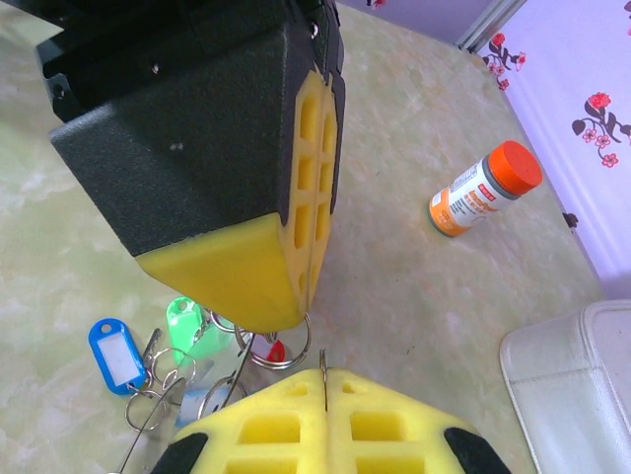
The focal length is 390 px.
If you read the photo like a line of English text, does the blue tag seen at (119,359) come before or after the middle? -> before
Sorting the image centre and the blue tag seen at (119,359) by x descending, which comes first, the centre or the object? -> the centre
